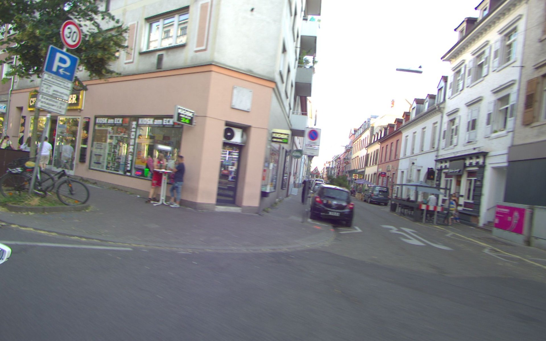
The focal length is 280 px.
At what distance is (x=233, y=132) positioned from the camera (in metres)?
9.84

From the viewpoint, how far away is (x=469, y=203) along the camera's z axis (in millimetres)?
17707

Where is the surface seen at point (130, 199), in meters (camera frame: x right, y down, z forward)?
(-4.81, 0.67, 9.38)

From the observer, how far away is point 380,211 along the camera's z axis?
774 inches

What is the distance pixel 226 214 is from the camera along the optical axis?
9.03m

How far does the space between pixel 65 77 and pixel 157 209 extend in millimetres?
3884

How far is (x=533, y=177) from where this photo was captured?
40.4 ft

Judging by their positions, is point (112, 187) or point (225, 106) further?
point (112, 187)

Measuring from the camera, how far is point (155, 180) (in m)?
9.29

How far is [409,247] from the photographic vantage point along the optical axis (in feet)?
27.5

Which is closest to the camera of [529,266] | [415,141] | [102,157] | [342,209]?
[529,266]

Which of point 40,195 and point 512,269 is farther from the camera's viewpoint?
point 512,269

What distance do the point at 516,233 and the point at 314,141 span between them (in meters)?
10.1

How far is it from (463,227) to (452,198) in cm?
175

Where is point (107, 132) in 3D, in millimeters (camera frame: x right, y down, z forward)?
(-7081, -1884, 11931)

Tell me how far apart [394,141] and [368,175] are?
597 inches

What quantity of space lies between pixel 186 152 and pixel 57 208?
3825 mm

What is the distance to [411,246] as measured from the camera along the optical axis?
851 centimetres

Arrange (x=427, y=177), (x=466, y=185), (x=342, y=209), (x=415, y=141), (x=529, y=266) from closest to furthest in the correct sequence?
(x=529, y=266), (x=342, y=209), (x=466, y=185), (x=427, y=177), (x=415, y=141)

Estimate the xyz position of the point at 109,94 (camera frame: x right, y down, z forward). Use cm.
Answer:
(-695, -342, 1186)

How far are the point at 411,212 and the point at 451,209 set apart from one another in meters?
3.23

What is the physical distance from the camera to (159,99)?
1014cm

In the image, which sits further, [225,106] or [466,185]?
[466,185]
